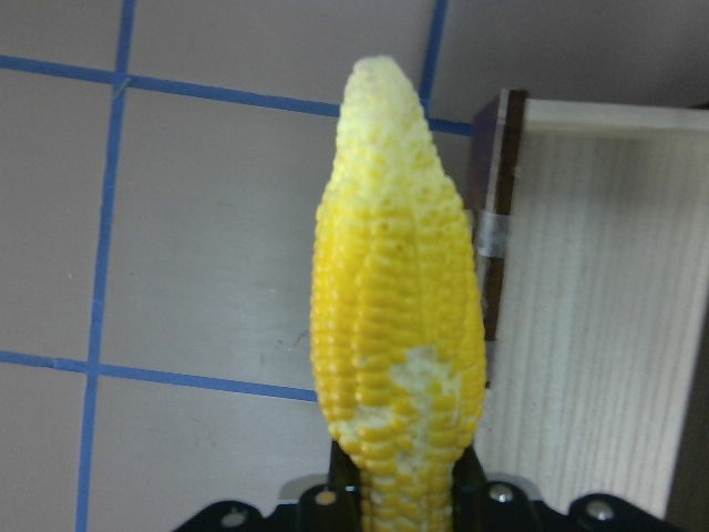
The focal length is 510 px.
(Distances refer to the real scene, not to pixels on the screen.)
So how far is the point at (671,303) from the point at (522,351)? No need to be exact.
11 centimetres
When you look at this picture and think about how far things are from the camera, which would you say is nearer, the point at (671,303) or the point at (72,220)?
the point at (671,303)
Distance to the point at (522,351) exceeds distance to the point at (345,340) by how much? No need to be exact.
26 centimetres
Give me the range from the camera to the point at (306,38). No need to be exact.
41 centimetres
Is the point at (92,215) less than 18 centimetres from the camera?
no
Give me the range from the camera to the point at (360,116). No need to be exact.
12 centimetres
